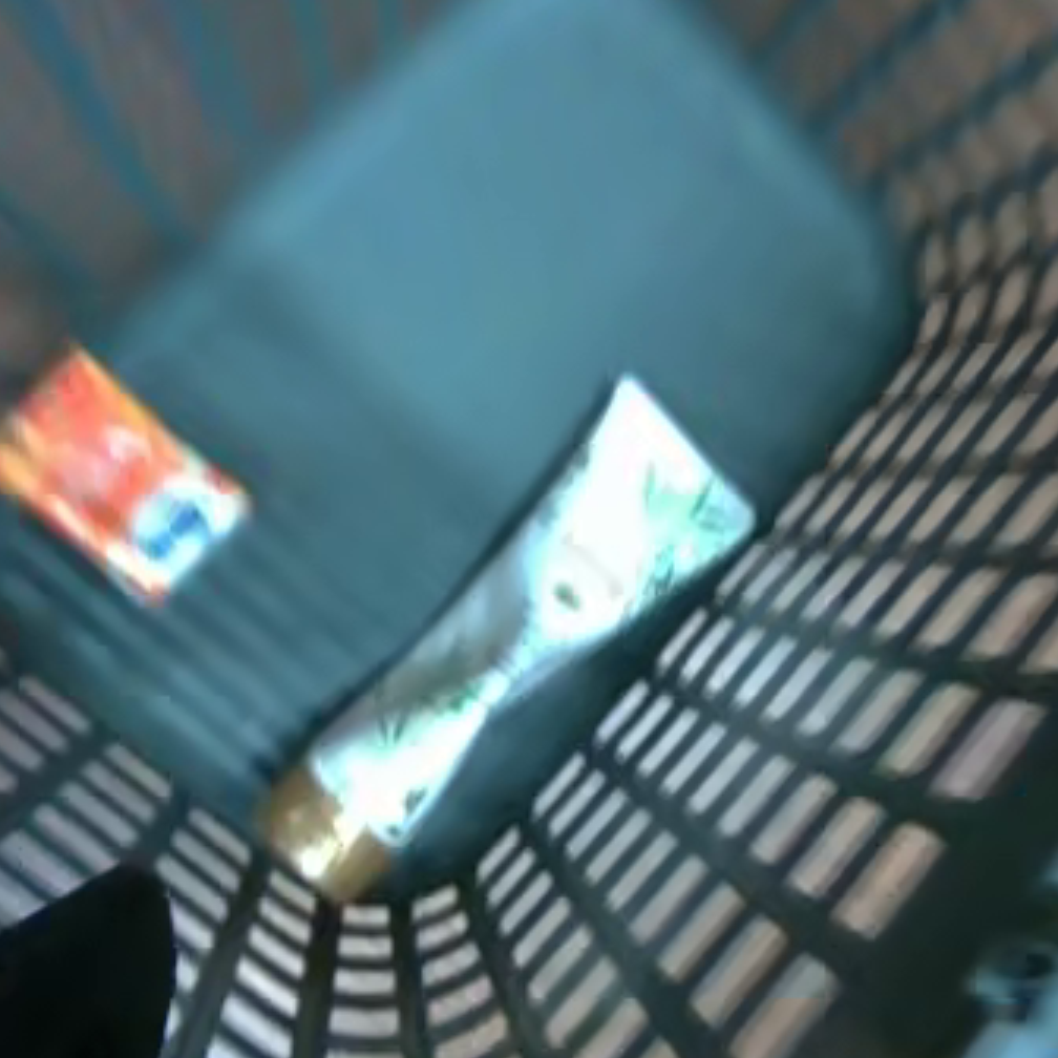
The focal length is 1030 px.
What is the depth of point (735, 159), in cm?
42.8
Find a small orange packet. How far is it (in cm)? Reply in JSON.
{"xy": [105, 473], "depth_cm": 33.6}
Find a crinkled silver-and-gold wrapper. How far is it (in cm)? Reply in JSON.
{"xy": [514, 634], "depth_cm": 35.7}
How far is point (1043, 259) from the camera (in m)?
0.368
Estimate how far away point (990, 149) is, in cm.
36.8
